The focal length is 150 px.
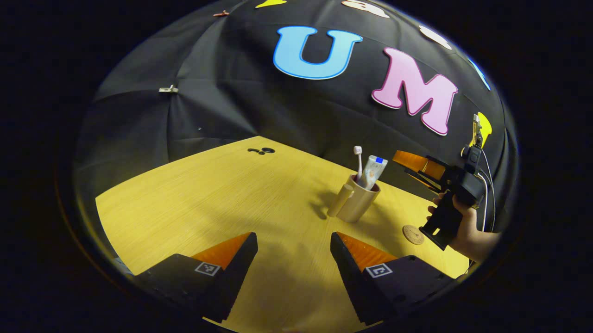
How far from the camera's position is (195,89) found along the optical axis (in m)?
0.47

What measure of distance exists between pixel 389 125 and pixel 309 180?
0.36 metres

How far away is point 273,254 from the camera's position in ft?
0.59

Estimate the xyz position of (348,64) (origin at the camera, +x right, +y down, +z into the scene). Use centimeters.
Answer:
(18.0, -42.0, 36.2)

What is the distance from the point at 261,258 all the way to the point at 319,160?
0.47 metres

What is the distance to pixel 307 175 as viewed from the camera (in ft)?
1.42

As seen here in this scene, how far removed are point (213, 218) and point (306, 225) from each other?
0.16 metres

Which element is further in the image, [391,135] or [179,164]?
[391,135]

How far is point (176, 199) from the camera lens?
20.0 centimetres

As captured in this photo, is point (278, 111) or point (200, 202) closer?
point (200, 202)

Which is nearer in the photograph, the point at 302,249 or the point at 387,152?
the point at 302,249

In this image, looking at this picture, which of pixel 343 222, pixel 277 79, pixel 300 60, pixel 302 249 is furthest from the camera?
pixel 277 79

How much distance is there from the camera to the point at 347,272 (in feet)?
0.26

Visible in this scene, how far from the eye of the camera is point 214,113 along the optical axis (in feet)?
1.86

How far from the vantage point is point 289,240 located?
0.698 feet

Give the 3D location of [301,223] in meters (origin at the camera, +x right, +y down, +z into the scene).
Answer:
(0.010, 0.109, 0.255)

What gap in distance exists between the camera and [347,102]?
446mm

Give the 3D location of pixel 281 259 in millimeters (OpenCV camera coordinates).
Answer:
(-21, 144, 176)

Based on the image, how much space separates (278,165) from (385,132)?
39.7cm

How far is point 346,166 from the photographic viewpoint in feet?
1.89

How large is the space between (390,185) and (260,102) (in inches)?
26.87

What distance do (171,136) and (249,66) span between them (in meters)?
0.51

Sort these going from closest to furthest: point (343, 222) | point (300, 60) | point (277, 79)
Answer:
point (343, 222)
point (300, 60)
point (277, 79)
